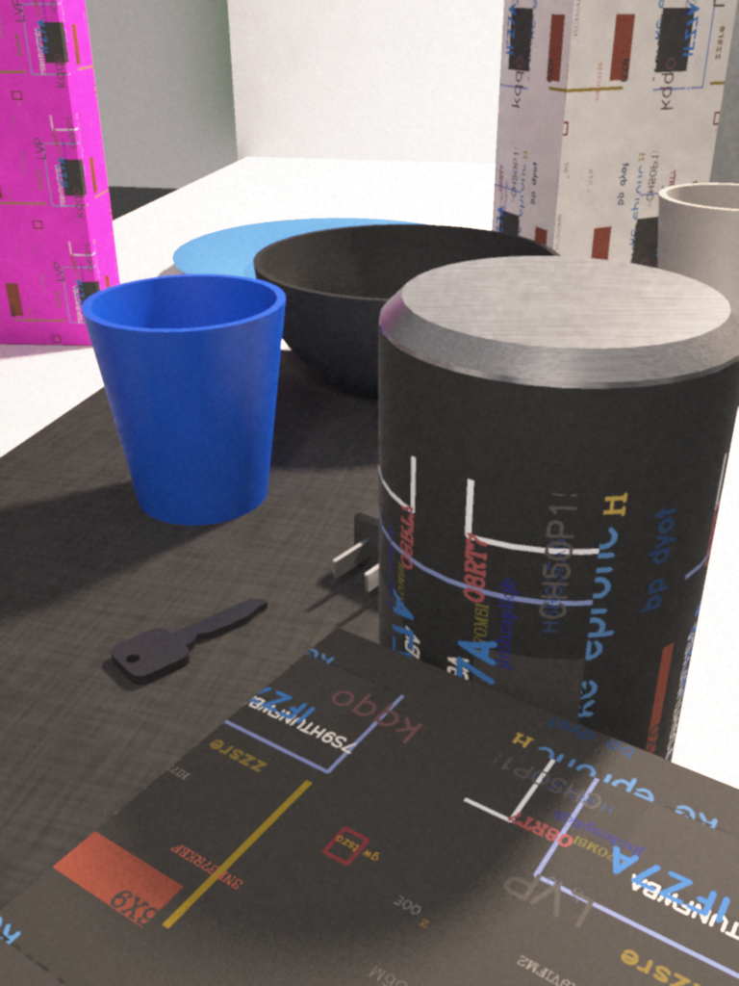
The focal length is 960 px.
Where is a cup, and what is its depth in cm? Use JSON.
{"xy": [191, 389], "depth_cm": 31.5}
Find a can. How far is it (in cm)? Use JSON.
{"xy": [555, 480], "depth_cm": 15.4}
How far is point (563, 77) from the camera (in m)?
0.457
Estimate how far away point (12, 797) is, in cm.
23.0
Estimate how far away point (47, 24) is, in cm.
45.1
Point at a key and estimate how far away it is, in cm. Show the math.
Pixel: (173, 648)
Edges: (119, 670), (267, 605)
Size in pixels = √((267 - 119)² + (670 - 605)²) = 162 px
True size ≈ 5.0 cm
Depth = focal length × true size / size in pixels = 960 × 5.0 / 162 = 29.6 cm
